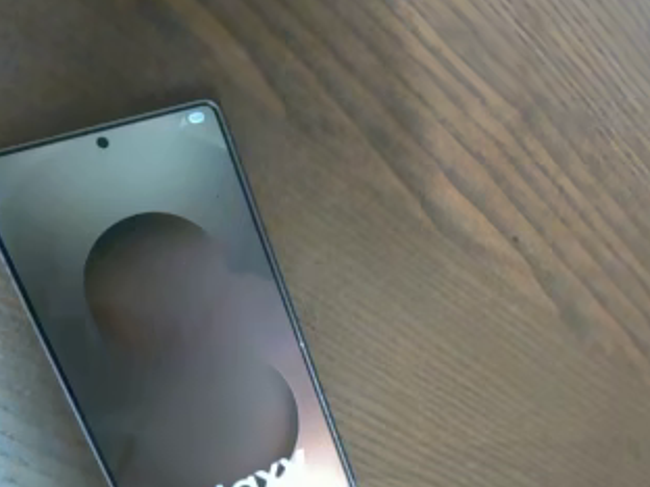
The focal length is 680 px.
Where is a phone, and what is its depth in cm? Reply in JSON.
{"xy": [115, 202], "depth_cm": 21.1}
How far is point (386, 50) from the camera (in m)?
0.271
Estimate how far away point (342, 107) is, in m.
0.262
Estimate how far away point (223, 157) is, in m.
0.227
